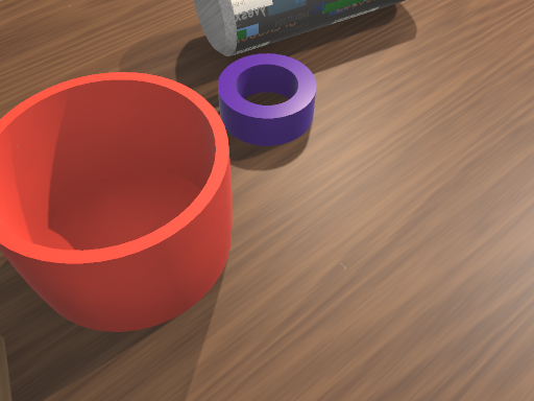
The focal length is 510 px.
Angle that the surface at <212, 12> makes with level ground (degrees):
90
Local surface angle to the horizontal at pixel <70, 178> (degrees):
87
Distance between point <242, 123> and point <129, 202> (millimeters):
66
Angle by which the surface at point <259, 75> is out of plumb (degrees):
0
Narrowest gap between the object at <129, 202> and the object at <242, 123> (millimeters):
31
